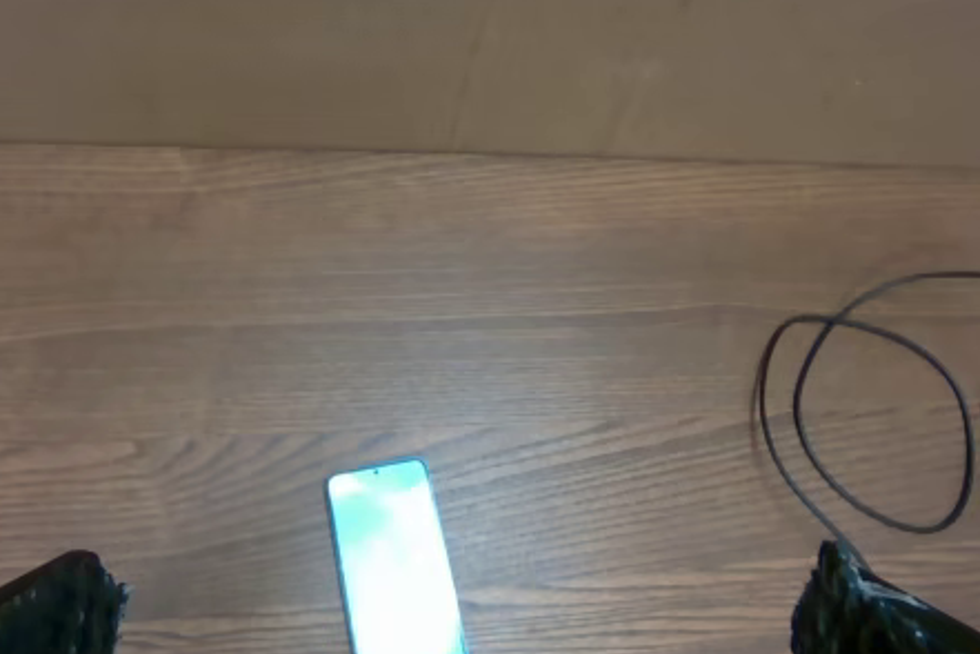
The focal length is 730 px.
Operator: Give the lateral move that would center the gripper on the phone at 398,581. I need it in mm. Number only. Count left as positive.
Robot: 48
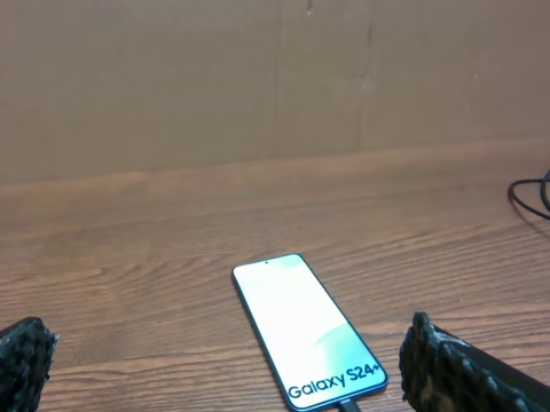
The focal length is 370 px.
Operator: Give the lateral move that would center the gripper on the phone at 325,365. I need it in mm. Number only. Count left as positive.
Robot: -70
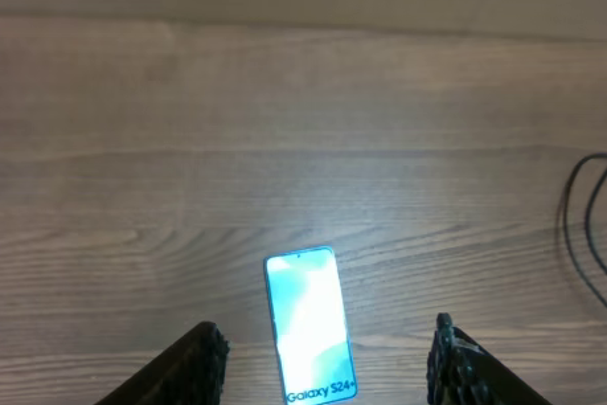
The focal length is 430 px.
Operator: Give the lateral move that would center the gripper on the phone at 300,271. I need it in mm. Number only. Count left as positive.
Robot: 35
